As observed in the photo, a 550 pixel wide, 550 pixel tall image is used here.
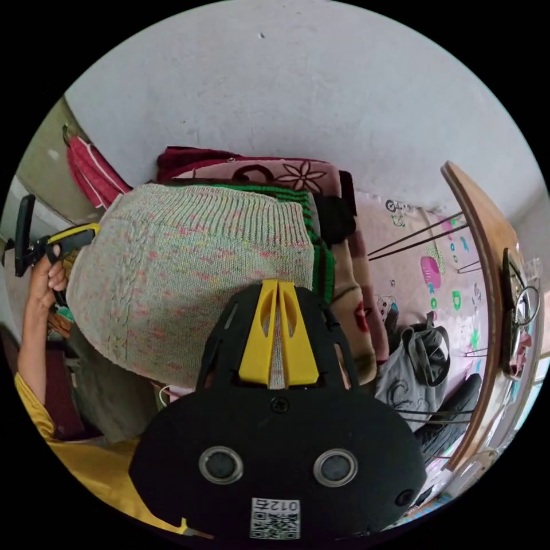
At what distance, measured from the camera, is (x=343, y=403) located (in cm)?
4.3

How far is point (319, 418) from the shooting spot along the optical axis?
39 mm

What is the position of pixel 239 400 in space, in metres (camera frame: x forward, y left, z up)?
(0.045, 0.011, -0.040)

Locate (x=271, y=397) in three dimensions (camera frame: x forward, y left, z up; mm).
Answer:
(46, 0, -39)

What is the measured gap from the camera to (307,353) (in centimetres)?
6.8

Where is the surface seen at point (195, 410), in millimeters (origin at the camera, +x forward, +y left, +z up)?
(40, 26, -43)

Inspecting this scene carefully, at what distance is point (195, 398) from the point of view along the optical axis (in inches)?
1.74

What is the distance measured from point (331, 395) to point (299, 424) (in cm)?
1.5

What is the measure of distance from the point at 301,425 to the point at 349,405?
0.02 meters

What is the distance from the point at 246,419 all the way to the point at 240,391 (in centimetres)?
1.0

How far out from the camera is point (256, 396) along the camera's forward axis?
0.152 ft

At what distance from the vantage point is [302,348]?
0.07m

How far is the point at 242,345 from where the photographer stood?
7.1 cm

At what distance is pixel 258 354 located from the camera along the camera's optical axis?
68 millimetres

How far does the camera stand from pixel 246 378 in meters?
0.06
